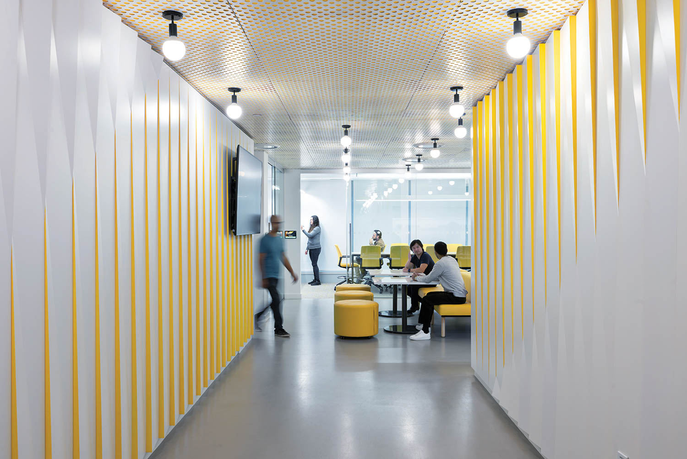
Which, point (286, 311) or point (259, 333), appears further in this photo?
point (286, 311)

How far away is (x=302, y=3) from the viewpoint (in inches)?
118

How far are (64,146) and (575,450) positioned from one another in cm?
329

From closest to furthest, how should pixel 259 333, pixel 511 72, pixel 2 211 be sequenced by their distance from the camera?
pixel 2 211 < pixel 511 72 < pixel 259 333

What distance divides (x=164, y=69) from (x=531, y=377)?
3.66 meters

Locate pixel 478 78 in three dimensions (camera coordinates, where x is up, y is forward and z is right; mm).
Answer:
(1397, 4656, 1251)

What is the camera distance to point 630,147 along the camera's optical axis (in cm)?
248

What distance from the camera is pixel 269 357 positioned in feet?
20.7

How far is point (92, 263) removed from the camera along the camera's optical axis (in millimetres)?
2818

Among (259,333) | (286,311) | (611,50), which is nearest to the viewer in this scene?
(611,50)

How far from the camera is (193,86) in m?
4.83

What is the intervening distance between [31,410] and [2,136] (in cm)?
120

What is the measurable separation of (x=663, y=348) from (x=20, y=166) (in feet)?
9.41

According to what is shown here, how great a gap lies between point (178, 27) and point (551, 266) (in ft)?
9.88

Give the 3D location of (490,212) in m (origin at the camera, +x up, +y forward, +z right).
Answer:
(0.17, 5.14, 1.50)

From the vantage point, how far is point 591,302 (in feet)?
9.36

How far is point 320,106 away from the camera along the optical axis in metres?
5.73

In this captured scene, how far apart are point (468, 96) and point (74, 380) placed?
175 inches

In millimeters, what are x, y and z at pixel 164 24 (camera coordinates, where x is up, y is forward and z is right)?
(1373, 3377, -1202)

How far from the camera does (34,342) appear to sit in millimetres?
2264

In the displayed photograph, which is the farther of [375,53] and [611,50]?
[375,53]

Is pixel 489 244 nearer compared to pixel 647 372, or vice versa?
pixel 647 372

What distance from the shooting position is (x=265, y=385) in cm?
520
